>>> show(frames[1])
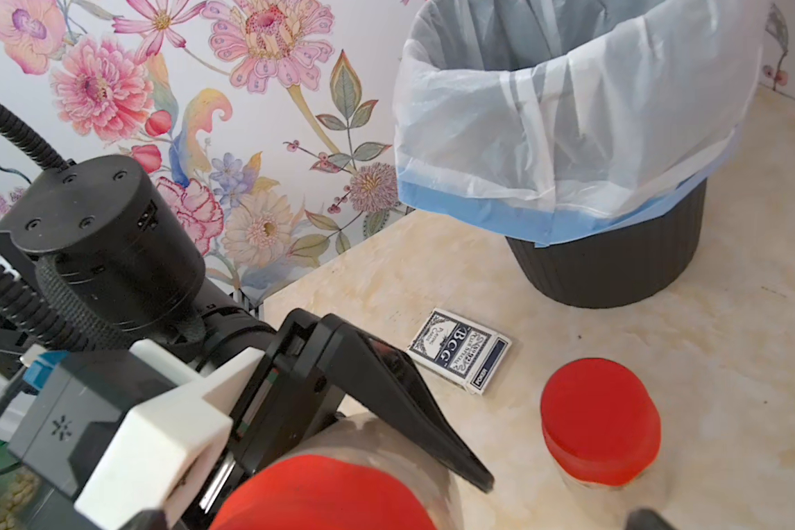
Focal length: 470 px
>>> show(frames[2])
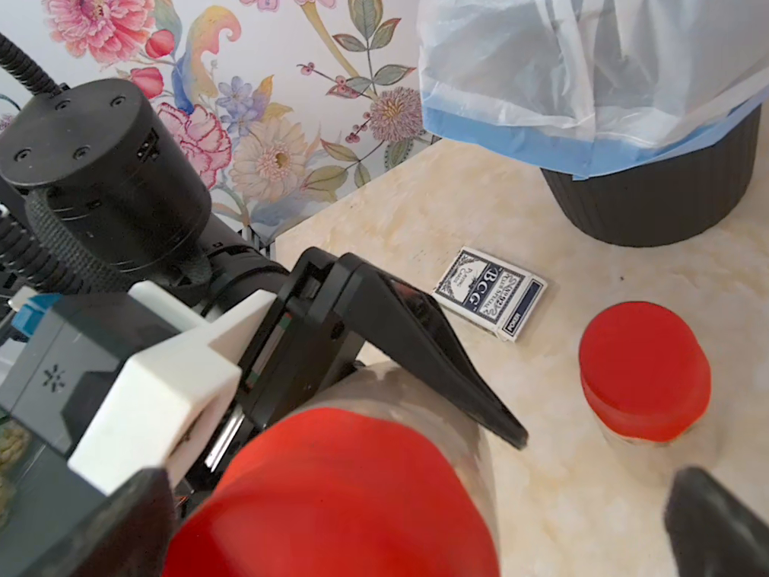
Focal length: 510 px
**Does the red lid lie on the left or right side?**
right

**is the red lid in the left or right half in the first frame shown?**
right

